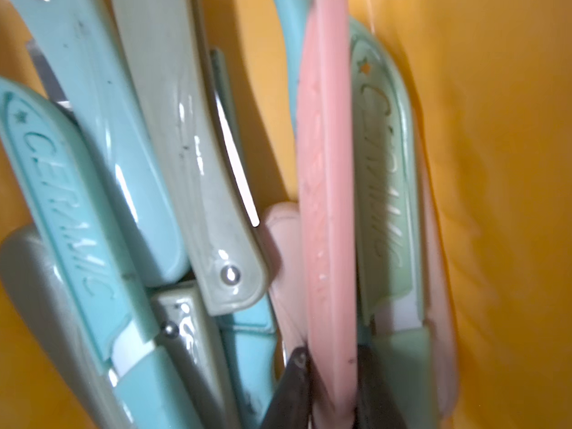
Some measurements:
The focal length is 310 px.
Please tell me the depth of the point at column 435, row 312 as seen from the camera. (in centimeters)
9.4 cm or so.

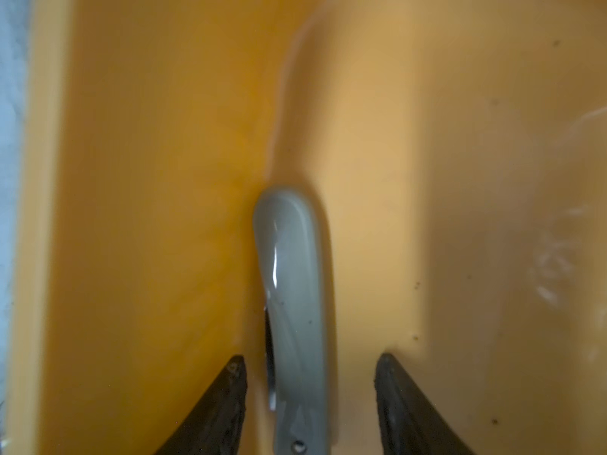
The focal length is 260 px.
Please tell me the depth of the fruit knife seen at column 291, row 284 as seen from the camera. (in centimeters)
9.0 cm or so.

